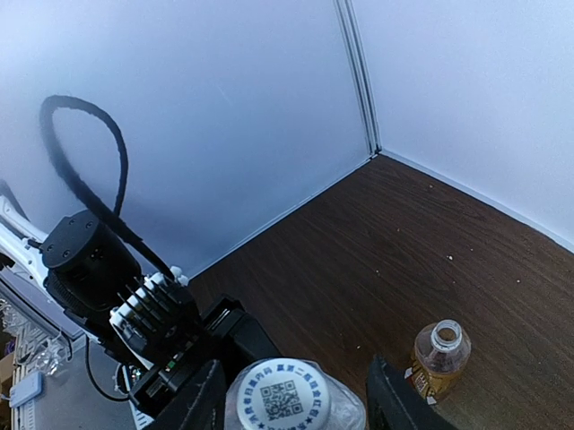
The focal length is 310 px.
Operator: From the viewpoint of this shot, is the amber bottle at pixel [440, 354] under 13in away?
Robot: Yes
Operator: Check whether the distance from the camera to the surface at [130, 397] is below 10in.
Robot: Yes
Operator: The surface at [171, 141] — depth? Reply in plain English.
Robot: That's 22.1in.
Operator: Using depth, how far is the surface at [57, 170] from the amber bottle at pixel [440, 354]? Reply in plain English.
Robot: That's roughly 26.0in.
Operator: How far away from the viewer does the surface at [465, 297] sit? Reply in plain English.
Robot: Looks like 17.3in.
